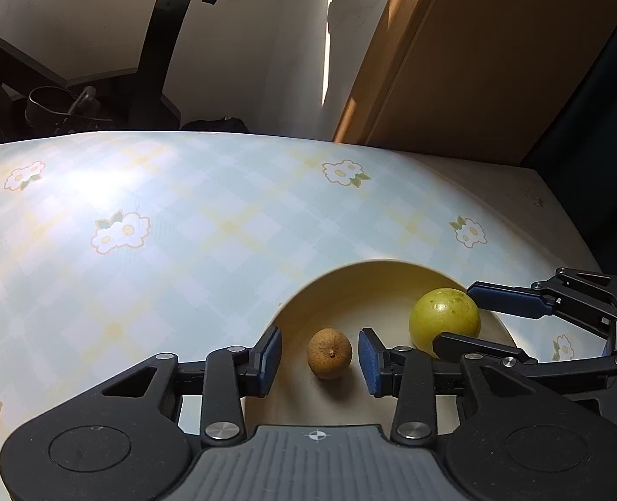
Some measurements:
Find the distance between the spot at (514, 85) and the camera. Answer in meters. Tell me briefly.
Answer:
0.314 m or so.
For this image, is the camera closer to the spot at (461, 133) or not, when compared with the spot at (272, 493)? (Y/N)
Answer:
N
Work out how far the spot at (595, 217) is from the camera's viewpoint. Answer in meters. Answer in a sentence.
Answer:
I'd estimate 0.393 m.
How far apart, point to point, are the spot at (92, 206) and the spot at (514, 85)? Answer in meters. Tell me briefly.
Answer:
Best guess: 0.474 m.
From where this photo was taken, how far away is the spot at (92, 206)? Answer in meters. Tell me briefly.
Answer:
Maybe 0.211 m.
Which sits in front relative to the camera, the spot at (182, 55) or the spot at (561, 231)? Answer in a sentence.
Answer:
It's the spot at (561, 231).
